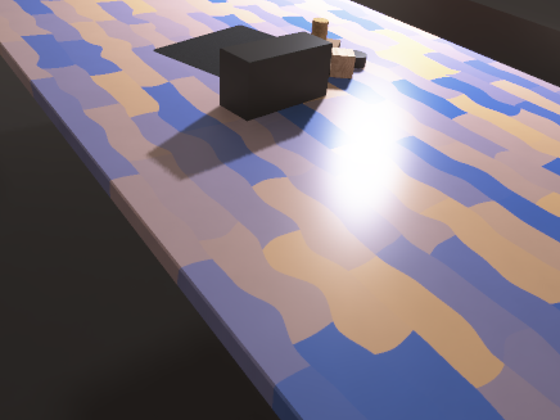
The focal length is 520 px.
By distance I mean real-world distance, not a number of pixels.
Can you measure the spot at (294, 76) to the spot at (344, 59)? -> 0.17 m
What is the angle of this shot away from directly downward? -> 54 deg
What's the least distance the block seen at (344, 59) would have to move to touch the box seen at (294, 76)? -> 0.06 m
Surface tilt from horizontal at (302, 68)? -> 90 deg
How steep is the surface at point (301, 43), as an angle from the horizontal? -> 1 deg
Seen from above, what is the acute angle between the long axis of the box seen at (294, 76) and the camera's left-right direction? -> 43 deg
